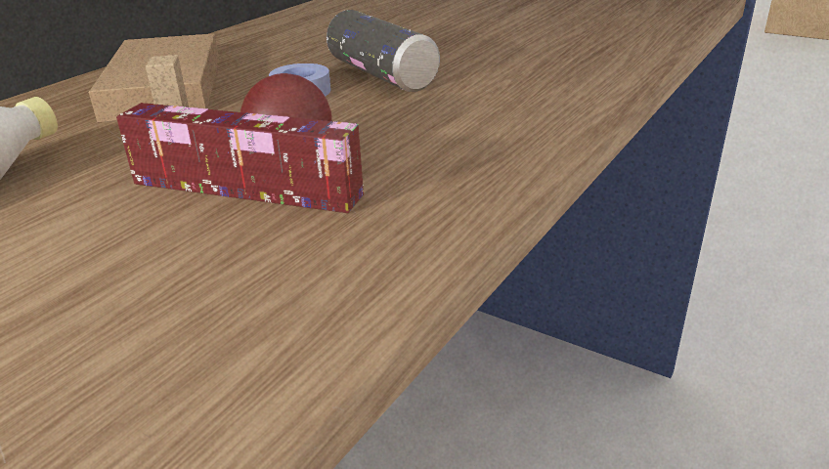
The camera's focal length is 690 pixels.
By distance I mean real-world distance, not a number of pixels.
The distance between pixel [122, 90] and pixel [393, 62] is 23.6 centimeters.
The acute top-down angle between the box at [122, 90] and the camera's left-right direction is 80°.
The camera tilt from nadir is 59°.
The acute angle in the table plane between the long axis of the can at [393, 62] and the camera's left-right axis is 55°.
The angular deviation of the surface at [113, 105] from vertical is 0°.
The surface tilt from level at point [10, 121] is 61°.
